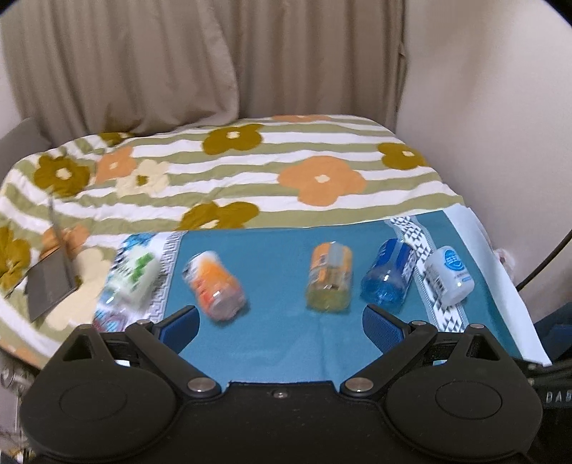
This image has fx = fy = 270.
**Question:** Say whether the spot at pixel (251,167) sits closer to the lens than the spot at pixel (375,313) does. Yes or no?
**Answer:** no

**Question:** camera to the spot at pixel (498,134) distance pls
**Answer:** approximately 641 millimeters

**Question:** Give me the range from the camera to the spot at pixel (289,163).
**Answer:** approximately 936 millimeters

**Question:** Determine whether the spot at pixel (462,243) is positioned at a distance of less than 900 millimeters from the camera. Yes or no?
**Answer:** yes

